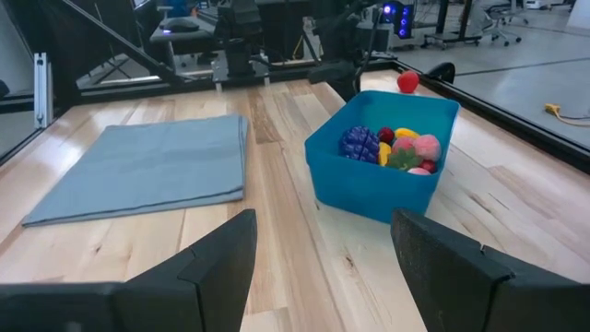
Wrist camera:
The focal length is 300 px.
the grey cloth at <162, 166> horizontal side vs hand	left
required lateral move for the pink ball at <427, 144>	right
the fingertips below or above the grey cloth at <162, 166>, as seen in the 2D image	below
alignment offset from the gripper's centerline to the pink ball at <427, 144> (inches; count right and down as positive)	[5.4, 1.5]
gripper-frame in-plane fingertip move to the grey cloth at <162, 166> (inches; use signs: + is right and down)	[-7.3, 3.2]
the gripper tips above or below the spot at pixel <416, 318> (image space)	above
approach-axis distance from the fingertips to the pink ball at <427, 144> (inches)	8.9
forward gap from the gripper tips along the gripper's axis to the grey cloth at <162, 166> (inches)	10.7
